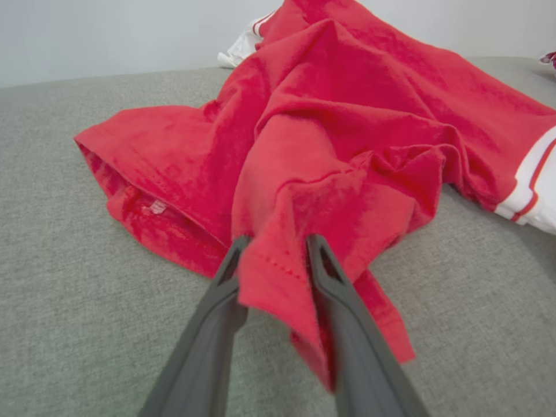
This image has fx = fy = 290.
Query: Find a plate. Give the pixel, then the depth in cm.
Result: I don't see any plate in this image.
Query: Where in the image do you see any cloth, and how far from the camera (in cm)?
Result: 365,87, 19 cm
